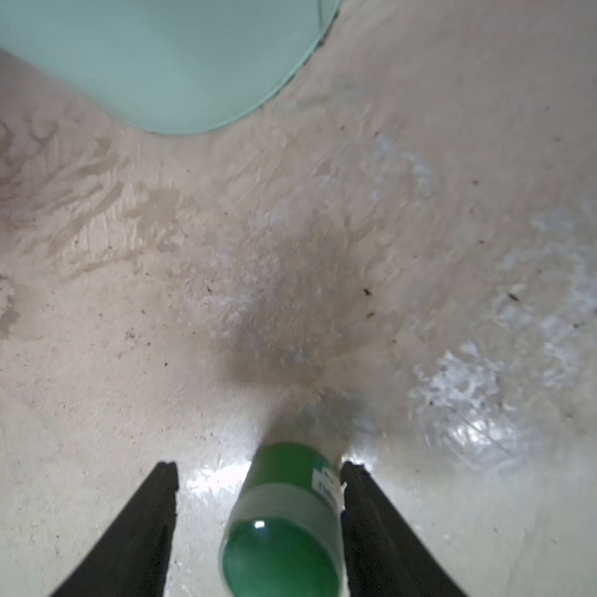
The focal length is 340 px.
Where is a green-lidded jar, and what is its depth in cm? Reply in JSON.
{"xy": [281, 548], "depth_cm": 8.5}
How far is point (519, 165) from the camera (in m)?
0.093
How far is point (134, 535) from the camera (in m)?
0.068
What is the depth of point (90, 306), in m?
0.132
